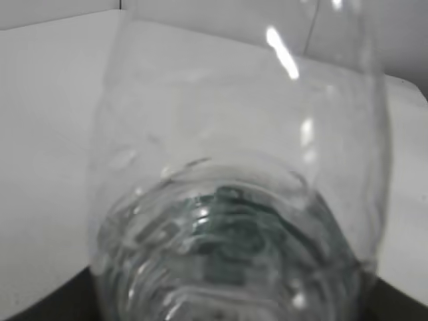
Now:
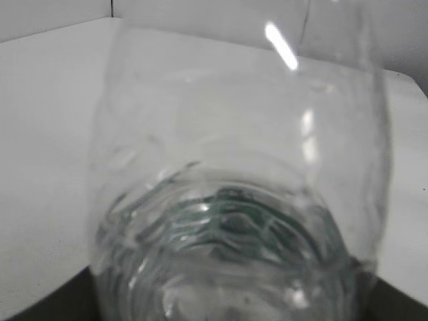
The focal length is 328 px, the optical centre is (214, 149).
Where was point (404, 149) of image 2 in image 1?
[405, 155]
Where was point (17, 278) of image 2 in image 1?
[18, 269]
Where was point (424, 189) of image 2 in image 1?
[423, 196]
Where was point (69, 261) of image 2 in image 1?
[70, 253]
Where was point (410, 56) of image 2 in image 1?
[414, 62]
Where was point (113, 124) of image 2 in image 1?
[116, 119]
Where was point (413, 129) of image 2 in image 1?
[414, 135]
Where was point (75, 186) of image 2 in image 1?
[77, 179]
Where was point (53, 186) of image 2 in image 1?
[55, 179]
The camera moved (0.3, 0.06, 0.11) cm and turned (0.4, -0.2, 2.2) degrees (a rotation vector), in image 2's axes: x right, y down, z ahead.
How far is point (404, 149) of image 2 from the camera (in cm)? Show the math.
Same point in image 1: (405, 155)
Lens distortion: small
Without the rotation = (405, 155) rotated by (-0.4, 0.2, -2.2) degrees = (407, 150)
Shift in x = 407 - 404 = 3 px, too small to triangulate
Depth by eye ≈ 32.5 cm
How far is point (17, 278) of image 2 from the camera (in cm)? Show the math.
Same point in image 1: (18, 269)
Lens distortion: small
Without the rotation = (18, 269) rotated by (-0.4, 0.2, -2.2) degrees = (24, 279)
Shift in x = 24 - 17 = 7 px, too small to triangulate
Depth by eye ≈ 16.0 cm
